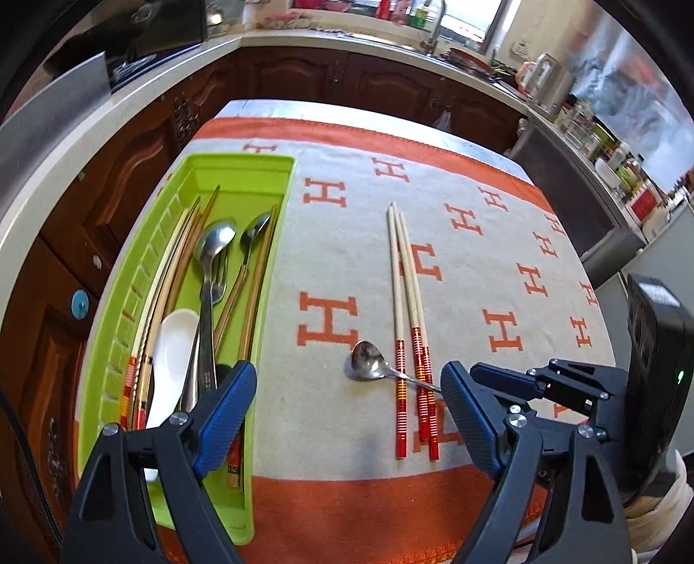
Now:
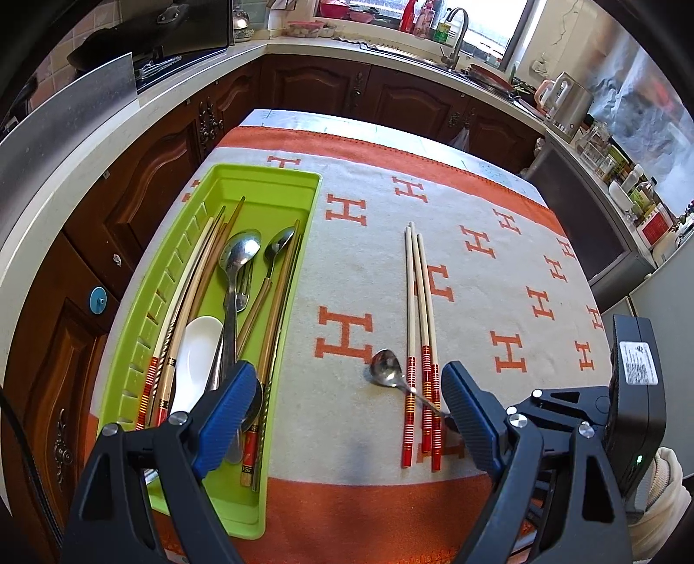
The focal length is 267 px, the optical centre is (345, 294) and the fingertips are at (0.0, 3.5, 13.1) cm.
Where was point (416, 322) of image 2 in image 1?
[404, 303]
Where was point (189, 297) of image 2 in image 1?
[165, 290]
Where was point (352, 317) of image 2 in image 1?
[335, 301]
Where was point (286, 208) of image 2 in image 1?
[262, 193]
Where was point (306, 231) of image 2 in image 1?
[281, 214]
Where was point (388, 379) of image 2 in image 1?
[373, 370]
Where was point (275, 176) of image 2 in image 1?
[249, 162]
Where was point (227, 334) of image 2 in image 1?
[204, 326]
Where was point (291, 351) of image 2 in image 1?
[272, 340]
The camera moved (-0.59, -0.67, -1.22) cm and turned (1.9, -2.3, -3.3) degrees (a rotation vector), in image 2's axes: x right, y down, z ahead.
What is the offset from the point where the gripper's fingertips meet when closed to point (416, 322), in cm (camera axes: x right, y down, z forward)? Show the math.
In image 1: (404, 303)
Lens distortion: small
Without the rotation = (404, 303) rotated by (-1.9, 2.3, 3.3) degrees = (415, 316)
Disparity in y = 316 − 322 = -6 px, too small to triangulate
Estimated depth ≈ 23.6 cm
Right of the camera ≈ 6.5 cm
Down from the camera ≈ 2.6 cm
From the fingertips = (right, down, depth) − fingertips = (6.5, 2.6, 23.6) − (0.0, 3.5, 13.1) = (6.5, -0.9, 10.5) cm
If I closed now, would that point be between the fingertips? no
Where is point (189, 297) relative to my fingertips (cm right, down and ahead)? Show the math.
In image 1: (165, 290)
Lens distortion: too large to triangulate
Estimated depth ≈ 19.1 cm
Right of the camera ≈ -12.7 cm
Down from the camera ≈ 0.2 cm
From the fingertips = (right, down, depth) − fingertips = (-12.7, 0.2, 19.1) − (0.0, 3.5, 13.1) = (-12.7, -3.3, 6.0) cm
If I closed now, would that point be between the fingertips? no
